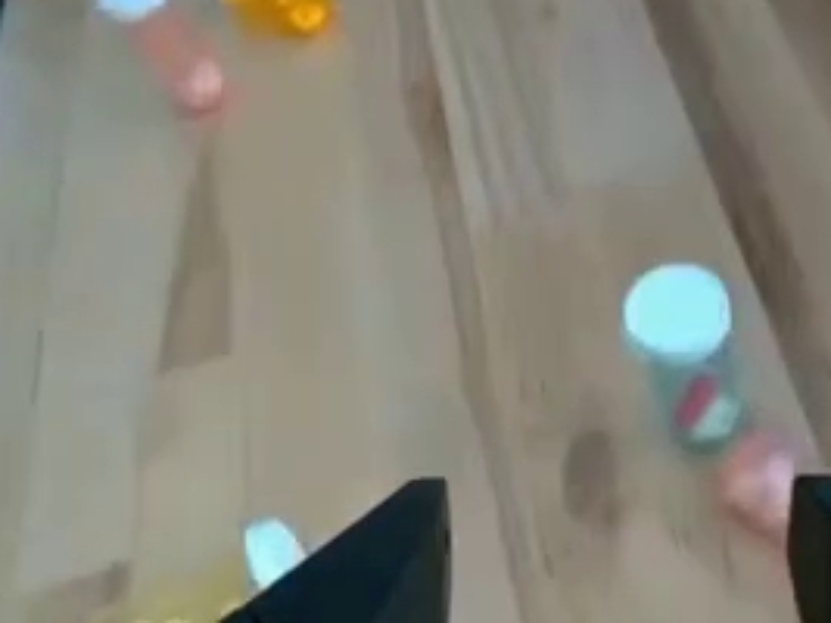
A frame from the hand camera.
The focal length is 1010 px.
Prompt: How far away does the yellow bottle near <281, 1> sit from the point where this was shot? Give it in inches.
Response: Approximately 17.9 in

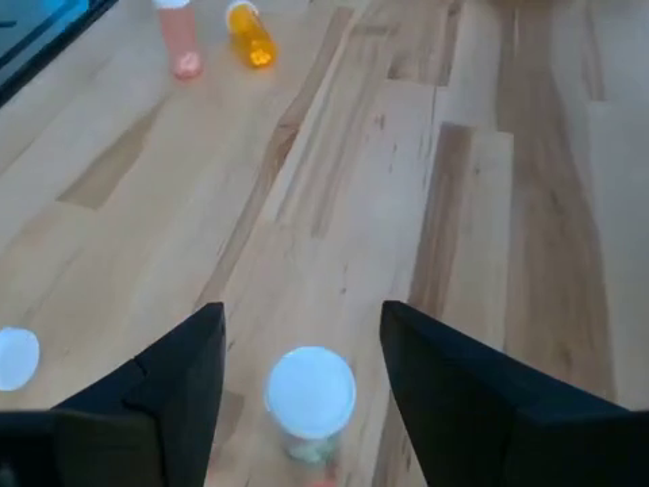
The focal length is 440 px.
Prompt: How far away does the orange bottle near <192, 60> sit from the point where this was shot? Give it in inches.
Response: Approximately 12.9 in

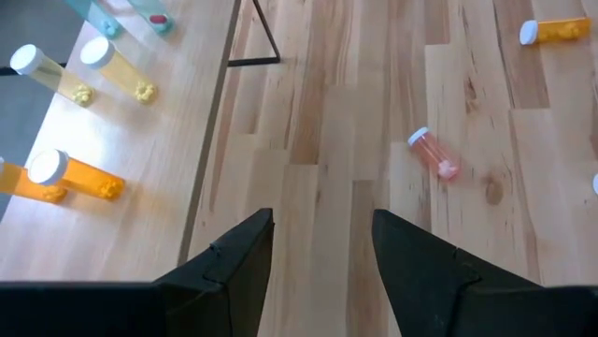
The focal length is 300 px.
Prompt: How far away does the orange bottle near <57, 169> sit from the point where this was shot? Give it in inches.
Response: Approximately 8.1 in

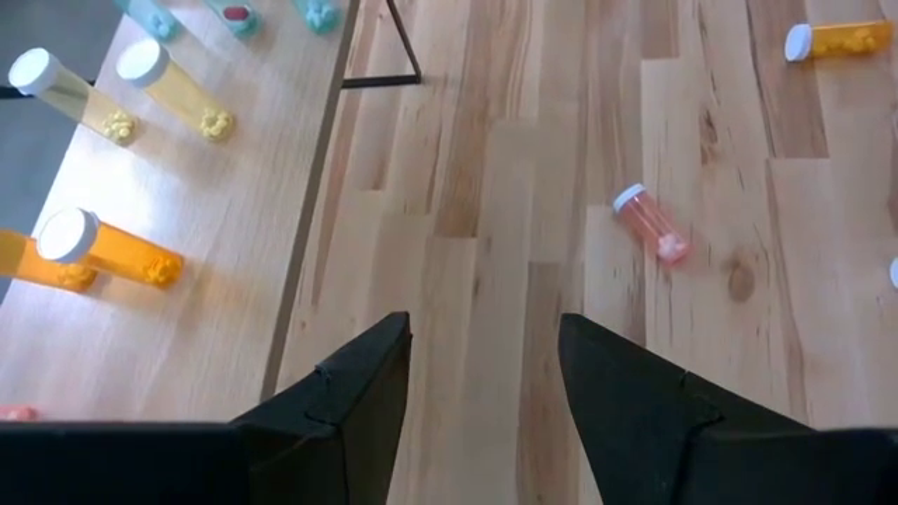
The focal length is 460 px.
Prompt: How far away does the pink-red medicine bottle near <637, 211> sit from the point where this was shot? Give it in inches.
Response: Approximately 13.9 in

